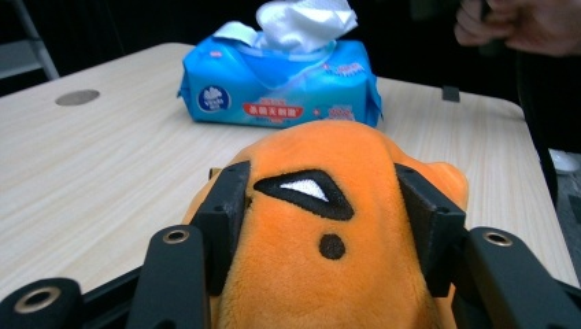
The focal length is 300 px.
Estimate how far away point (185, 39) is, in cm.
115.3
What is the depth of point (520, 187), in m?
0.252
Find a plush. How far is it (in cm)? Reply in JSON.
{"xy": [325, 273], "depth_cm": 7.3}
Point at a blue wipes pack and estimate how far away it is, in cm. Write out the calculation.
Pixel: (251, 85)
Edges: (183, 78), (376, 86)
Size in the image = √((376 - 183)² + (86 - 78)²) = 193 px
Real size ≈ 19.5 cm
Distance = focal length × real size / size in the image = 300 × 19.5 / 193 = 30.3 cm
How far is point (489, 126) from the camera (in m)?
0.333
